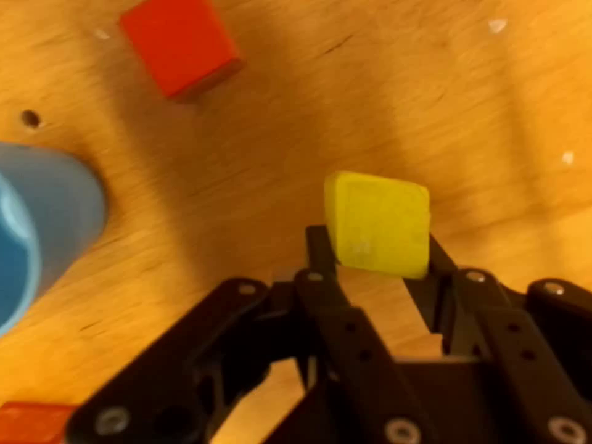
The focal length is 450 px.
Input: Is it the spot at pixel <57, 100> or the spot at pixel <173, 406> that's farther from the camera? Tell me briefly.
Output: The spot at pixel <57, 100> lies farther out.
Input: Tell me the distance between the camera and the spot at pixel <441, 55>. Use cm. Tell me briefly.
Output: 20.9 centimeters.
Input: So how far away from us is the spot at pixel <582, 158> in this picture, in cm? Tell me briefly.
Output: It's 21.7 centimeters away.
Input: dist the spot at pixel <520, 172> to the spot at pixel <579, 63>, in cm? Tell me briefly.
Output: It's about 5.5 centimeters.
Input: Please report the distance between the lens and the spot at pixel <520, 172>. Use cm. Tell me briefly.
Output: It's roughly 21.9 centimeters from the lens.
Input: Tell me the distance from the viewpoint to the spot at pixel <451, 250>. Use cm. Tell me briefly.
Output: Roughly 22.7 centimeters from the viewpoint.
